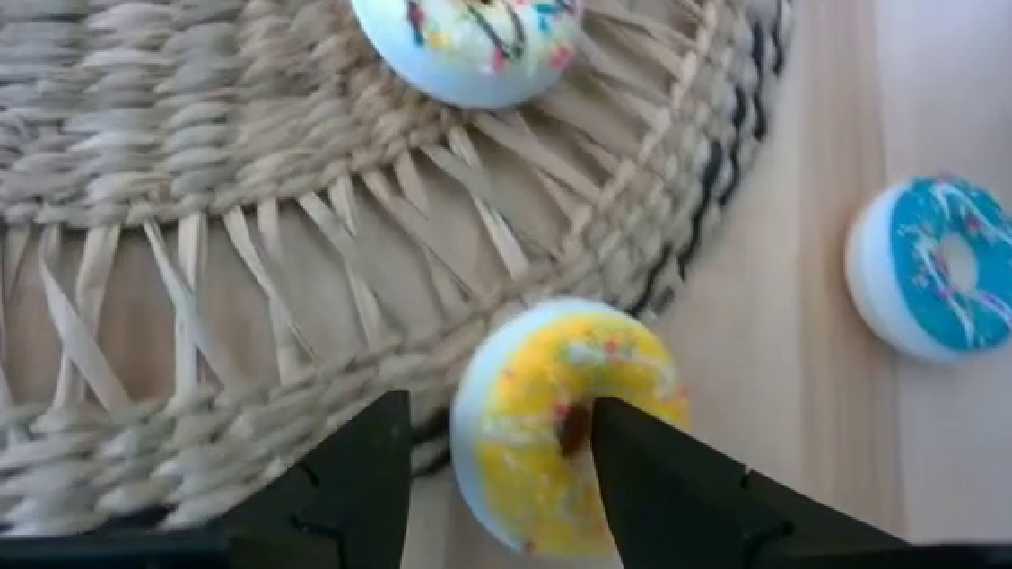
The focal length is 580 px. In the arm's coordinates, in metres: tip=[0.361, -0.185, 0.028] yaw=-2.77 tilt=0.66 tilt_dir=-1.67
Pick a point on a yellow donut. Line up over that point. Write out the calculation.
Yellow donut: pixel (551, 429)
Spot straight below the gripper: (510, 418)
Error right in the picture ≈ 0.003 m
Error up in the picture ≈ -0.002 m
Picture right, in the arm's axes = (cos(yaw), sin(yaw)) = (cos(-2.77), sin(-2.77)) = (-0.932, -0.363)
Picture up, in the arm's axes = (-sin(yaw), cos(yaw)) = (0.363, -0.932)
Move = error right × picture right + error up × picture up = 0.003 × (-0.932, -0.363) + (-0.002) × (0.363, -0.932) = (-0.004, 0.001) m
New position = tip + move = (0.361, -0.185) + (-0.004, 0.001) = (0.357, -0.184) m
Length of the move = √((-0.004)² + 0.001²) = 0.004 m
Lined up to begin with (within 0.02 m)? 0.004 < 0.02, so yes
